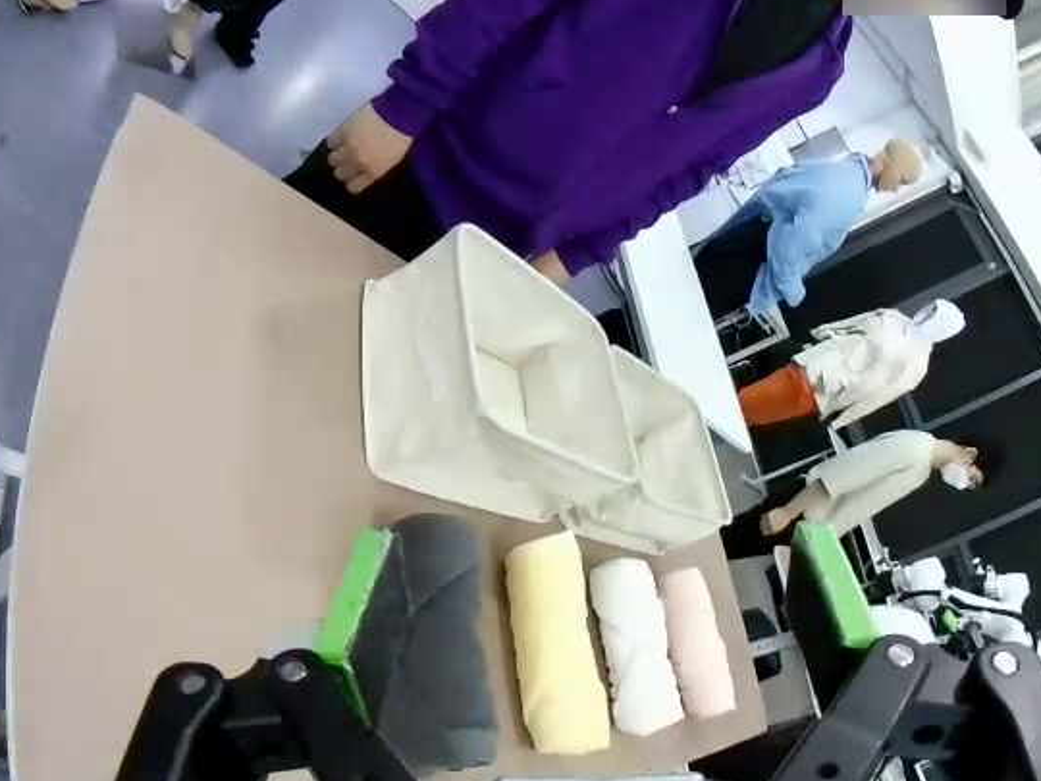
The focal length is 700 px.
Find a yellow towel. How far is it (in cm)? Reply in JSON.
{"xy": [565, 716], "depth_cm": 58.3}
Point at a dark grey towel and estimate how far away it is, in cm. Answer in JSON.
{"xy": [446, 714], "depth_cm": 45.4}
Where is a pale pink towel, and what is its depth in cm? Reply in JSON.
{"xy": [698, 652], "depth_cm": 88.2}
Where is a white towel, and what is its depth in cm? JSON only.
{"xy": [625, 600], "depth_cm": 77.6}
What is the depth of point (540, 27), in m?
0.72
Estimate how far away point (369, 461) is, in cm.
59.4
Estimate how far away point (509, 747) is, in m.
0.58
